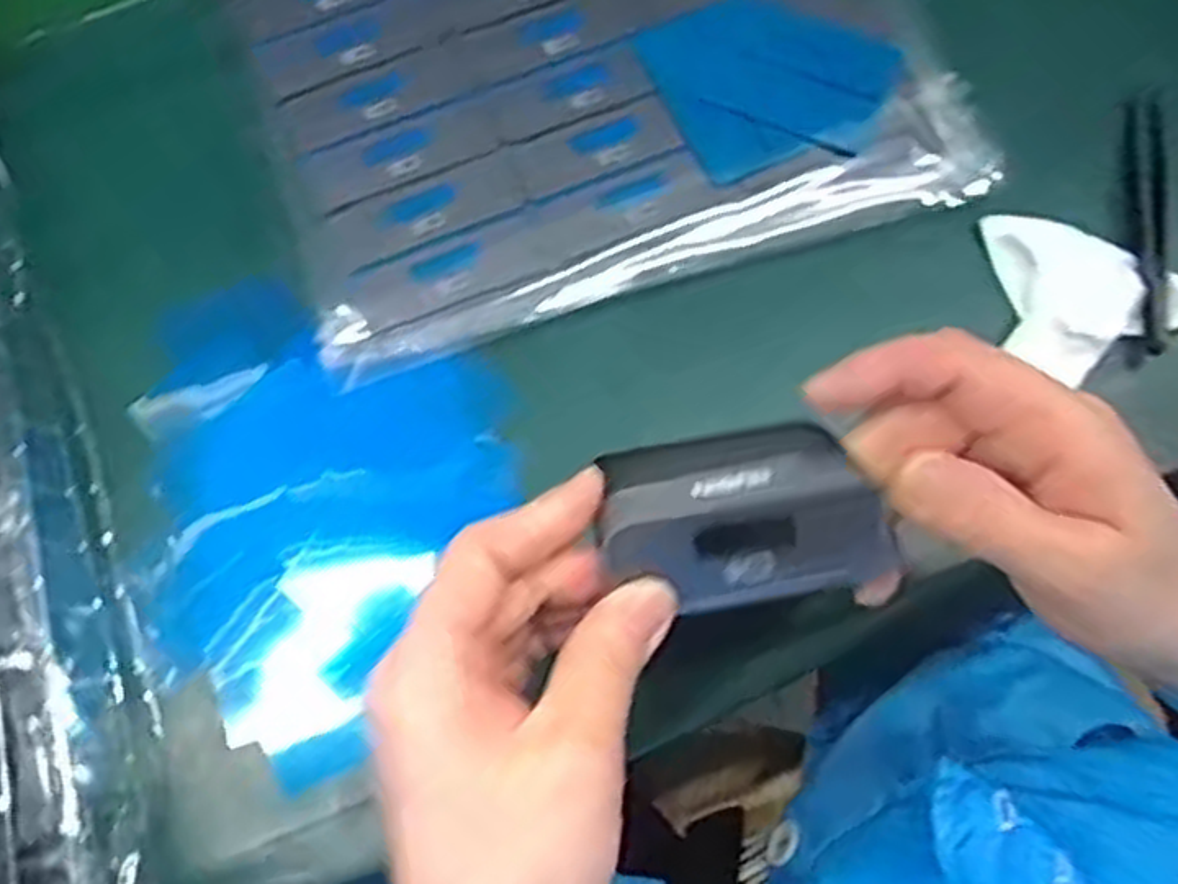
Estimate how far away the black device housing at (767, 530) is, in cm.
29.9
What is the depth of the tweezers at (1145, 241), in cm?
42.1
